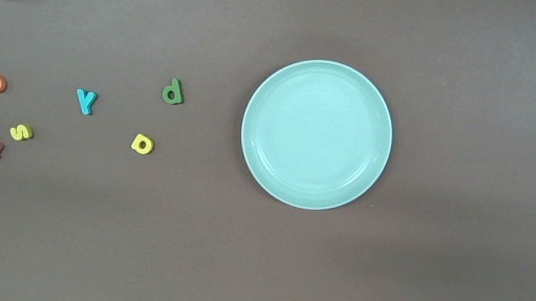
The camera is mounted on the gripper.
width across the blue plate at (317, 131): 19.8 cm
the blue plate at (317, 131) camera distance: 55.6 cm
